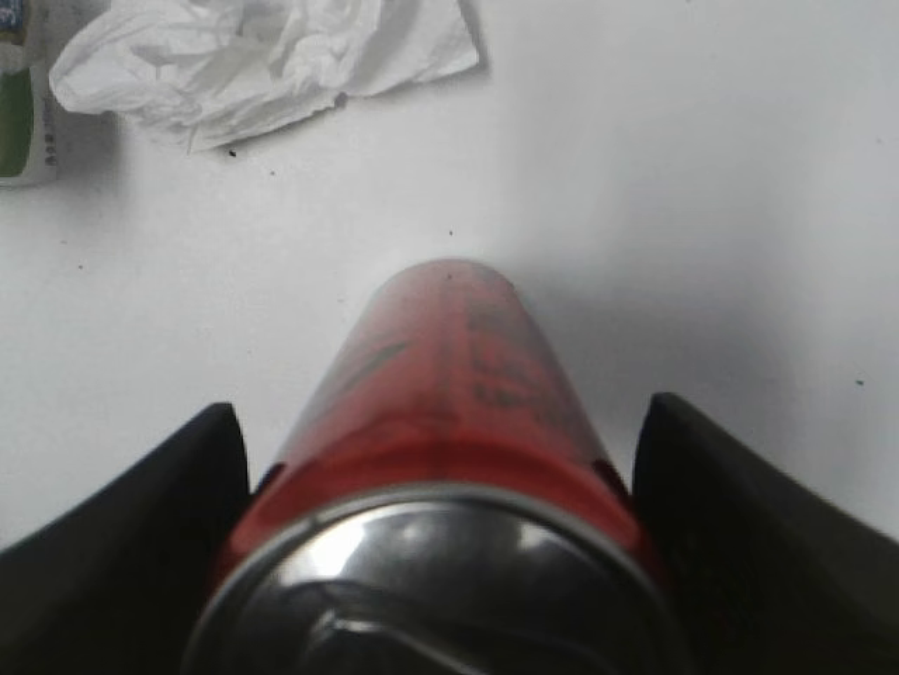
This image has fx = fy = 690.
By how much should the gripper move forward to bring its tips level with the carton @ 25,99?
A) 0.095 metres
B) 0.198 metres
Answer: A
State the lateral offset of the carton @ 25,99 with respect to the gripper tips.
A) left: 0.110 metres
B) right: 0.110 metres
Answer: A
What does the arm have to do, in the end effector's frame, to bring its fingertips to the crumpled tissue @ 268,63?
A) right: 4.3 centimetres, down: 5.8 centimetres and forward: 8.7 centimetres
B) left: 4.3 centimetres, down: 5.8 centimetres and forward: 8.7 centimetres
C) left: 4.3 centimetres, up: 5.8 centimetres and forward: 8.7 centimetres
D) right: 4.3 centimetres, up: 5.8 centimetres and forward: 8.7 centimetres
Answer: C
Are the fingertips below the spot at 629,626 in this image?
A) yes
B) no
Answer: B
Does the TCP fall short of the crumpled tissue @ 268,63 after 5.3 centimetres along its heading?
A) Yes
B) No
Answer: A
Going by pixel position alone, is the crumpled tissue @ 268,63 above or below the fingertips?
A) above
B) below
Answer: A
